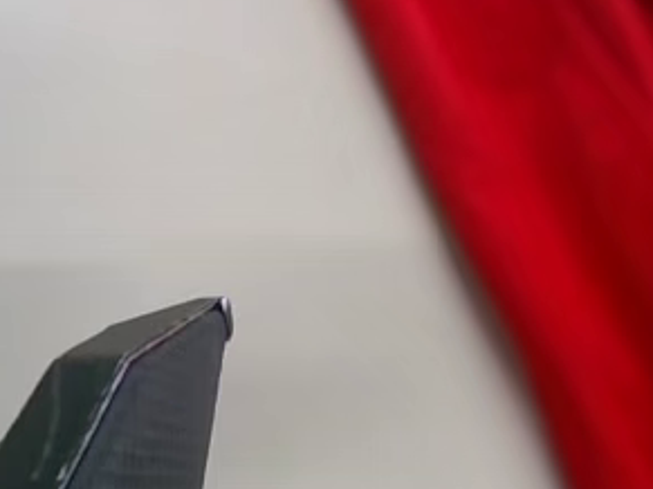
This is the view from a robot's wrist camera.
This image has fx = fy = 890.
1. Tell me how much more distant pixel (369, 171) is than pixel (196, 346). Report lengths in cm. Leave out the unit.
8.9
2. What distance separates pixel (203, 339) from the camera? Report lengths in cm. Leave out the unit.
9.4
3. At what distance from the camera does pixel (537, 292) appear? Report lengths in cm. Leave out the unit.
17.3
